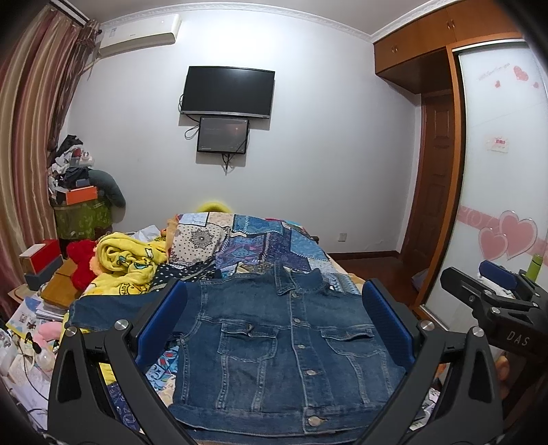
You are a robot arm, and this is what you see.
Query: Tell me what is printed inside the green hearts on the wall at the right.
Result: The large hearts on the right are pink, not green, and no print is clear inside them.
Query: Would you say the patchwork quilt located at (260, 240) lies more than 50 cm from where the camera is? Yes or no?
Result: yes
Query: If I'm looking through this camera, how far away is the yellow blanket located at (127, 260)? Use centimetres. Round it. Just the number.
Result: 55
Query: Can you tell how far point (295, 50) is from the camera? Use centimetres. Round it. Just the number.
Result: 142
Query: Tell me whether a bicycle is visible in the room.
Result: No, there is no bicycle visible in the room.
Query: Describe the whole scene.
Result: A bedroom is seen from behind a black gripper with blue pads, facing a bed with a denim jacket spread over a patchwork cover. Two dark screens hang on the pale wall beyond, with a white air conditioner high on the left. Curtains and a cluttered pile of items are on the left, while a brown door and a panel decorated with hearts are on the right.
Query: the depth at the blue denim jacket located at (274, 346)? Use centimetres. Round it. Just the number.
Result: 38
